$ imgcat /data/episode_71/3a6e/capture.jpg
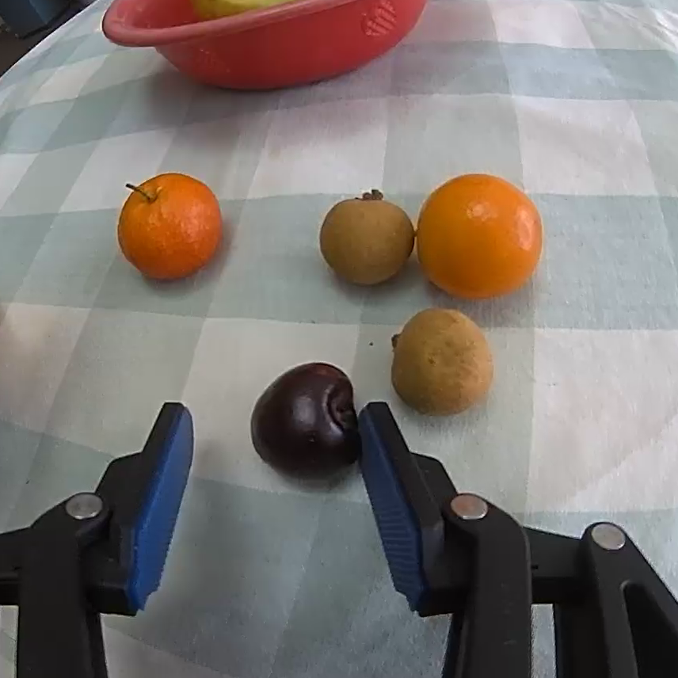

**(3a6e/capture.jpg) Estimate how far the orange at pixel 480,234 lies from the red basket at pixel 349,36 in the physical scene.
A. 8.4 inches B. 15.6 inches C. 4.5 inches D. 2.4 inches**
C

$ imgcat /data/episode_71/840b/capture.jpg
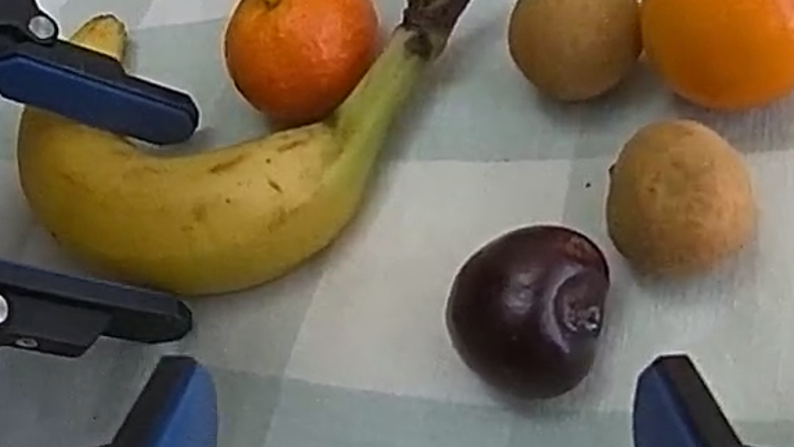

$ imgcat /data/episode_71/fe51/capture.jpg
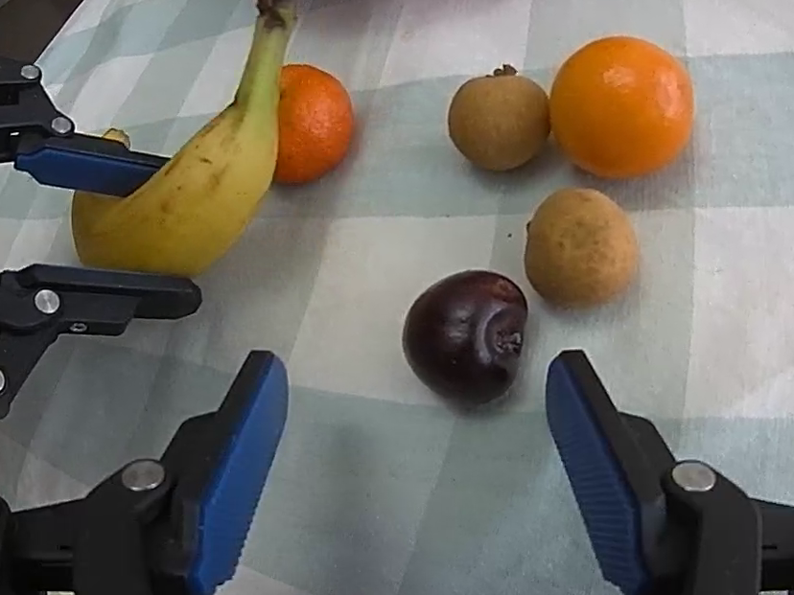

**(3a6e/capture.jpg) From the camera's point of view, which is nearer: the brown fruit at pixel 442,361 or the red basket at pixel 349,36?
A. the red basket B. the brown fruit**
B

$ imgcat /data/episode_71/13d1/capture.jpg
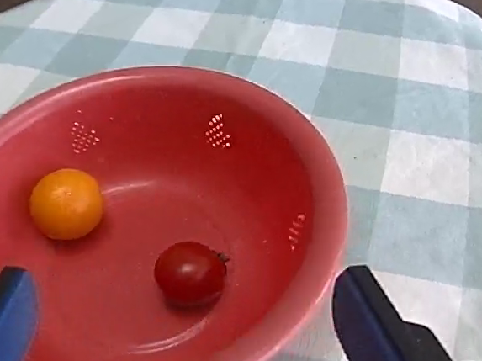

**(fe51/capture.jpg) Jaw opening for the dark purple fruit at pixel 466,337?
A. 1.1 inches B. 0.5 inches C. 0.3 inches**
A

